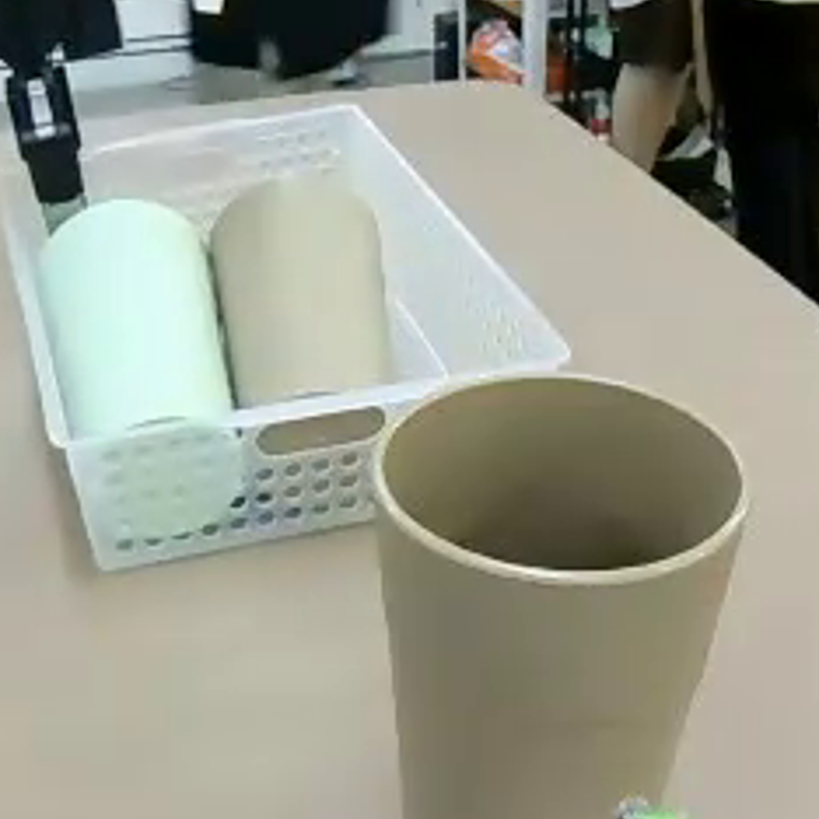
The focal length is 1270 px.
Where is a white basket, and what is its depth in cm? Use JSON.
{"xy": [281, 470], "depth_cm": 50.8}
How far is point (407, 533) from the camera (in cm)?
26.6
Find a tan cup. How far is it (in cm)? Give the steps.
Position in the image: (561, 516)
Endpoints: (397, 682), (698, 682)
Apparent size = 698 - 397 = 301 px
Actual size ≈ 7.0 cm
Distance = focal length · actual size / apparent size = 1270 · 7.0 / 301 = 29.5 cm
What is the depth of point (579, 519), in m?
0.328
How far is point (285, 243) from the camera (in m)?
0.572
